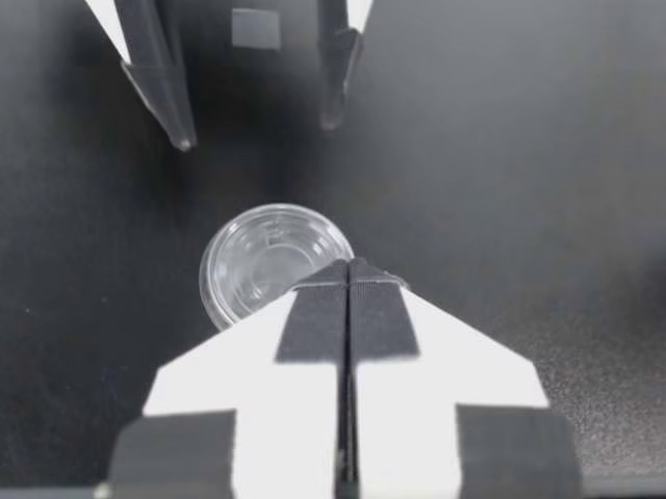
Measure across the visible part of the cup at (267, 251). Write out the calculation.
Real size ~ 4.7 cm
Endpoints: (200, 290), (327, 218)
Size in the image = sqrt((327 - 200)**2 + (290 - 218)**2) = 146 px
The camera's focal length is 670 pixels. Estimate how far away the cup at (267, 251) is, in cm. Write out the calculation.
Distance = focal length * real size / size in the image = 670 * 4.7 / 146 = 21.6 cm
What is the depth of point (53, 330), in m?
0.19
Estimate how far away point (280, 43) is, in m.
0.25
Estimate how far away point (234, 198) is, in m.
0.22
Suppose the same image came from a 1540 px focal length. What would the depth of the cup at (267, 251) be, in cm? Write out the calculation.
Distance = focal length * real size / size in the image = 1540 * 4.7 / 146 = 49.6 cm
